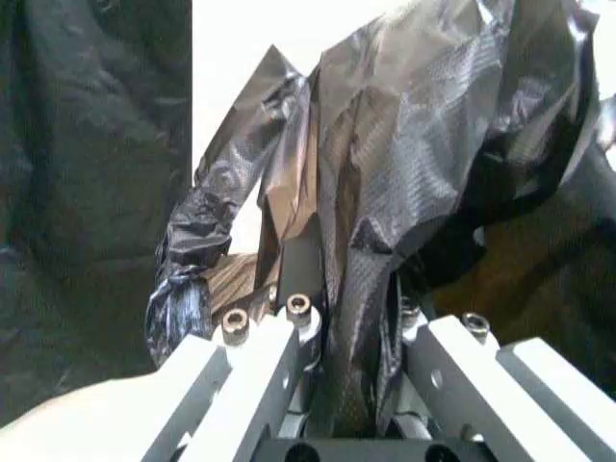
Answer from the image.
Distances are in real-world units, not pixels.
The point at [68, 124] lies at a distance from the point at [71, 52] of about 4.9 centimetres.
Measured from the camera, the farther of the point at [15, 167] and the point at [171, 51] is the point at [171, 51].
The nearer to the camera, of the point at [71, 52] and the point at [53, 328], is the point at [71, 52].
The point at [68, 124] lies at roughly 28.9 centimetres from the camera.
